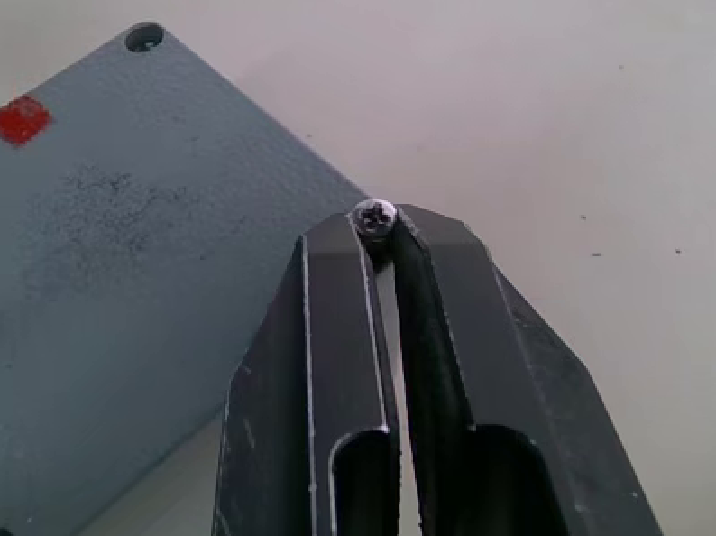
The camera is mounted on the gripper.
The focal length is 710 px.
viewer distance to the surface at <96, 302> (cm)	10.9
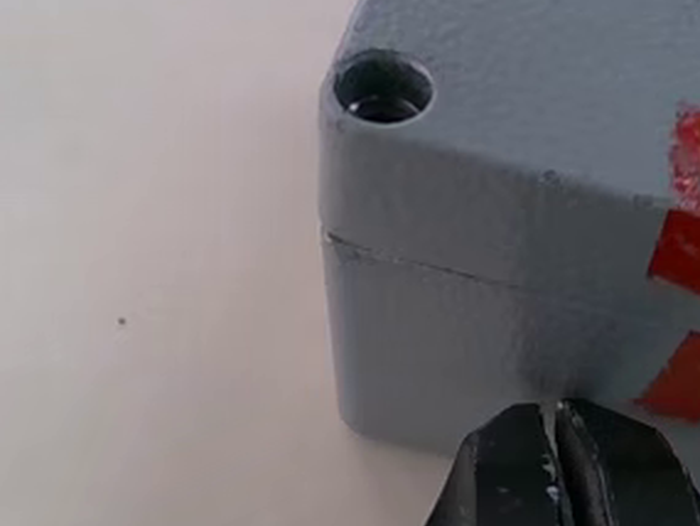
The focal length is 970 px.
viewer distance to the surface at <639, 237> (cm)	7.3
